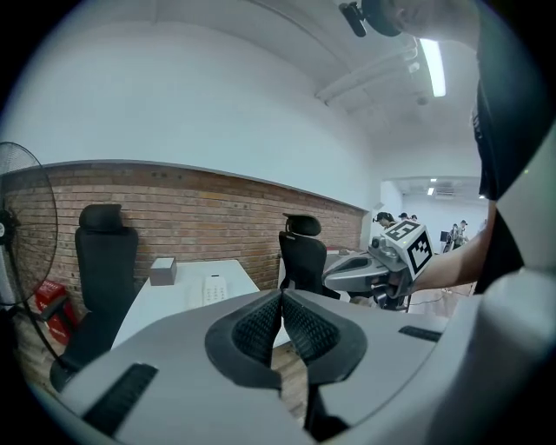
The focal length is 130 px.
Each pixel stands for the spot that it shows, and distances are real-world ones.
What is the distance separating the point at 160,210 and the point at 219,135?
0.701 meters

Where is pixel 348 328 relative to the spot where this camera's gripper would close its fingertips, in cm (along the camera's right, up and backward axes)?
(2.5, 0.2, 6.1)

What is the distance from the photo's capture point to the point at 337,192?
1.653 metres

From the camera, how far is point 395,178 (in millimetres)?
2063

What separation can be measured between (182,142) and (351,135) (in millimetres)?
2406

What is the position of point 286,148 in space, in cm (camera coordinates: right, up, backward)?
(6.6, 71.5, -115.7)

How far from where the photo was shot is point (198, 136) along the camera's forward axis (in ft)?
2.421

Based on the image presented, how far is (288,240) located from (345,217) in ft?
4.919

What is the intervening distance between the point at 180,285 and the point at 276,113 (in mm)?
1573

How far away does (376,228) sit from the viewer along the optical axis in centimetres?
241.8

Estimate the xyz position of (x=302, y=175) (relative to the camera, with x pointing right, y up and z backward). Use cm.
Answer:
(24.0, 48.9, -129.2)

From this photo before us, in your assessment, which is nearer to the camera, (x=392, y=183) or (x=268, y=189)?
(x=268, y=189)

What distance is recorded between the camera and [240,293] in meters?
0.594

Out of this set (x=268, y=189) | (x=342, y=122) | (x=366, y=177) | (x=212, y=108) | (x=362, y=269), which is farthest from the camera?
(x=366, y=177)

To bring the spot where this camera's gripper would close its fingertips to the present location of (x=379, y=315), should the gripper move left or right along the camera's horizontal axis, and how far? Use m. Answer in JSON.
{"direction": "right", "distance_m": 0.046}

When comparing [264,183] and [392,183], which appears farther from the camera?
[392,183]

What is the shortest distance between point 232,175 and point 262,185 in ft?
1.074

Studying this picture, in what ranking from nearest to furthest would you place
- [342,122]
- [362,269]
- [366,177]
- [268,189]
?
1. [362,269]
2. [268,189]
3. [342,122]
4. [366,177]

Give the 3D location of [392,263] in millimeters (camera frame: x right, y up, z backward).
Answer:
(178, -65, -165)

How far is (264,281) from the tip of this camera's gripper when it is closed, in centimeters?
129.9

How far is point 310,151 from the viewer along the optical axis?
4.375 feet

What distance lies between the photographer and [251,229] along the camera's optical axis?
1165mm

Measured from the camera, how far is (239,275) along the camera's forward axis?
2.587ft

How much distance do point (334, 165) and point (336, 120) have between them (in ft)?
2.653

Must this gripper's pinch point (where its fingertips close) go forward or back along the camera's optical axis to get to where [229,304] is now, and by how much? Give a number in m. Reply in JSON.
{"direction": "back", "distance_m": 0.034}

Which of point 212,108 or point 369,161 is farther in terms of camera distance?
point 369,161

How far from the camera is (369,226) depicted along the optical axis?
237.4cm
